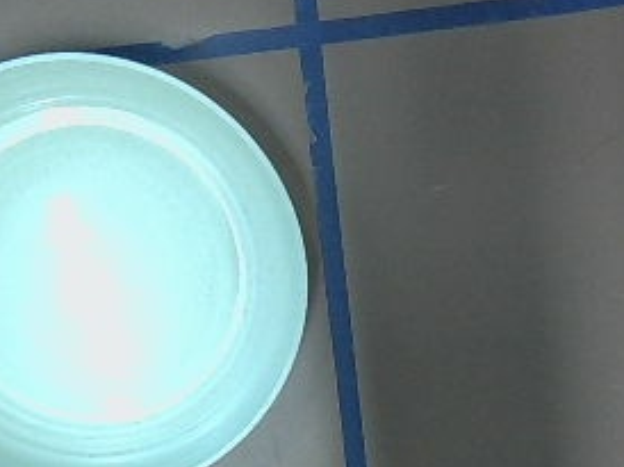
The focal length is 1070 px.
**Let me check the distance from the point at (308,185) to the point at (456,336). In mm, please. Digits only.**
99

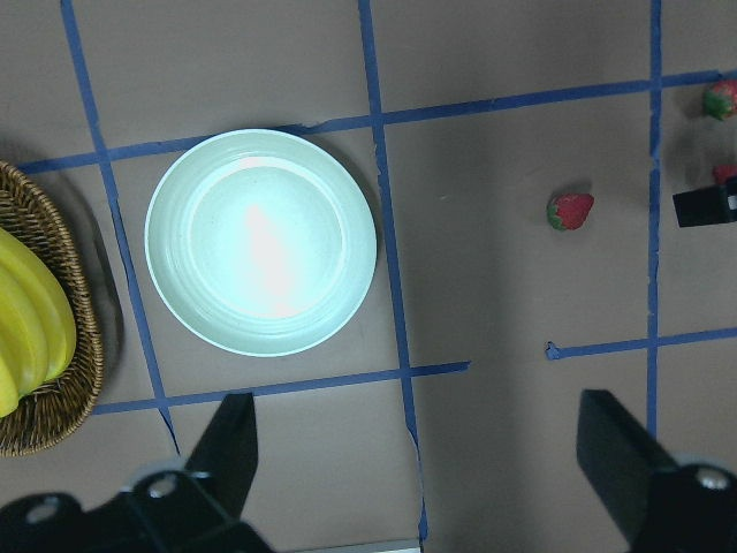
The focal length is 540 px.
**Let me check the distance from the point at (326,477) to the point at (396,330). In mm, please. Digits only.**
175

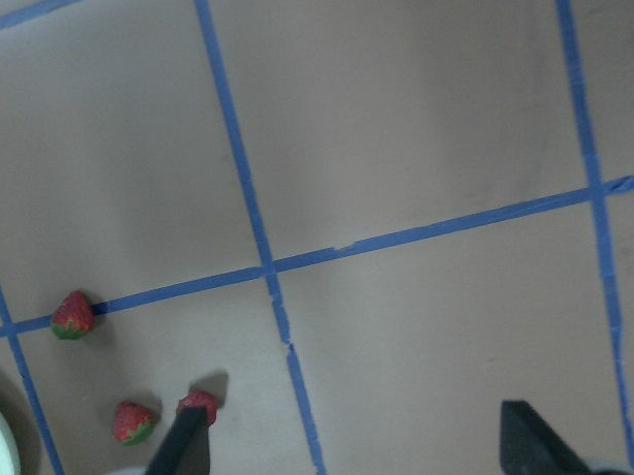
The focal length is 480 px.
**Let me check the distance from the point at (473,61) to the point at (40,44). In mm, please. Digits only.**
327

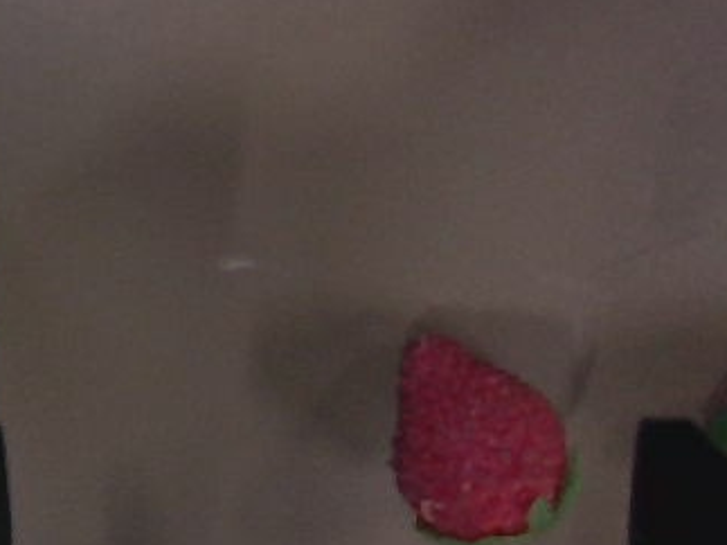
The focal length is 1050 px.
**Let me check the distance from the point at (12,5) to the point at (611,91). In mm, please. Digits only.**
98

